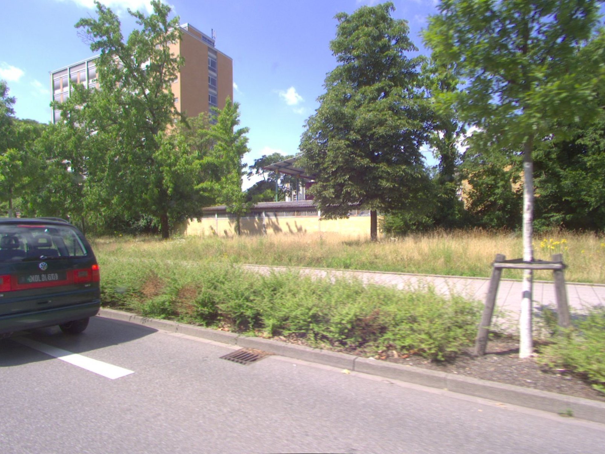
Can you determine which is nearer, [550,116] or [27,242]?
[550,116]

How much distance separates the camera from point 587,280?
848cm

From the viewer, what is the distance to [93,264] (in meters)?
5.47

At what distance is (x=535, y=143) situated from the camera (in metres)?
3.85

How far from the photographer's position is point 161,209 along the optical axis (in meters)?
24.3

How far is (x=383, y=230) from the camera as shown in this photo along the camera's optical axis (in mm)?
25461

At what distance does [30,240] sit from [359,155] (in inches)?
487

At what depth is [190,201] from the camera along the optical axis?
2504 centimetres

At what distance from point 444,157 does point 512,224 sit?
6.79 metres

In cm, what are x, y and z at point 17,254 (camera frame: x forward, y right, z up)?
(567, -431, -40)

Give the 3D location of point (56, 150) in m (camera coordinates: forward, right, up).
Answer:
(21.76, -14.22, 4.26)

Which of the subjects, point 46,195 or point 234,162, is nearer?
point 234,162

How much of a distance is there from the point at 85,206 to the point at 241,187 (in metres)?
10.5

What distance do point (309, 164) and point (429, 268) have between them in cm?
843

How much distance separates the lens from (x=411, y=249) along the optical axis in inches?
556

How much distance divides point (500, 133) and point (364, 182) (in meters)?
11.5

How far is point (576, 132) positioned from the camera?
3.67 m

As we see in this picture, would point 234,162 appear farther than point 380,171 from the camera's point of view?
Yes

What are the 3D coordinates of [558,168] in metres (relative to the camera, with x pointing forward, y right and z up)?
(18.02, 12.50, 2.73)

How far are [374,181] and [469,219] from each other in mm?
9289

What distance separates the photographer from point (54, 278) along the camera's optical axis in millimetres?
4992

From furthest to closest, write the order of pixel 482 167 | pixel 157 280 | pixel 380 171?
1. pixel 482 167
2. pixel 380 171
3. pixel 157 280

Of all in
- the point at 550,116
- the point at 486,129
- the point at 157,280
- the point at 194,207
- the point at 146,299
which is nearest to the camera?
the point at 550,116
